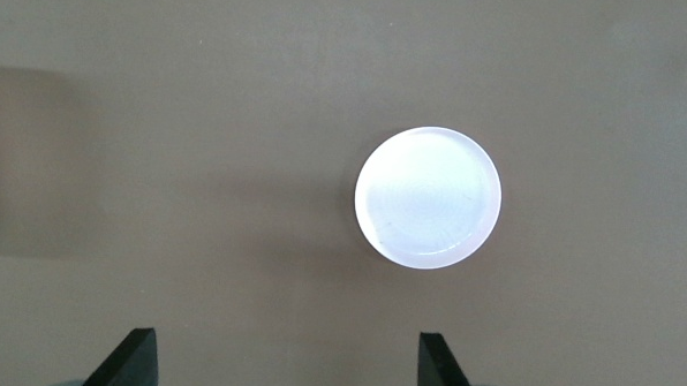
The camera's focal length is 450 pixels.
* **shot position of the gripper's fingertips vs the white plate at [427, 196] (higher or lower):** lower
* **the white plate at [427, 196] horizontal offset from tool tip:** 6 in to the right
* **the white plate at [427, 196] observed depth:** 23 in
